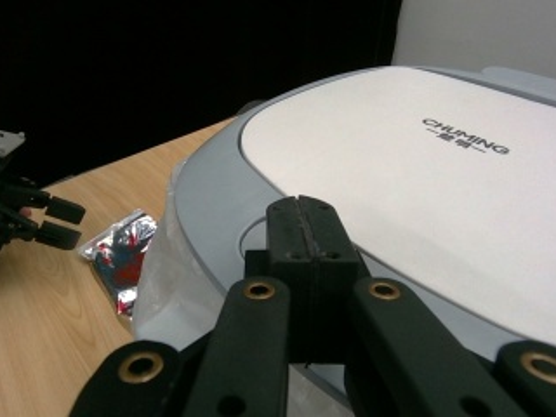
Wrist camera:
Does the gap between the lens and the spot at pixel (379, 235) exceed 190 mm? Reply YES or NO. NO
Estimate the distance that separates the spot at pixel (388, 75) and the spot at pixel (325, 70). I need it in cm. About 150 cm, straight-line.
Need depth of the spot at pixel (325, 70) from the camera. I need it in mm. It's roughly 1624 mm from the lens.
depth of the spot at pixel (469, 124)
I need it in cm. I'd say 18 cm.
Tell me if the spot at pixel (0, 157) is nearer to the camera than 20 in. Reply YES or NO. YES
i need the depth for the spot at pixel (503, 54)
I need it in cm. It's about 154 cm away.
